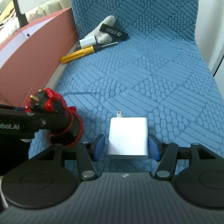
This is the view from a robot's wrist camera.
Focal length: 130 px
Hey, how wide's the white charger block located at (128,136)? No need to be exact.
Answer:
43 millimeters.
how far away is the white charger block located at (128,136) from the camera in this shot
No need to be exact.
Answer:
136 millimeters.
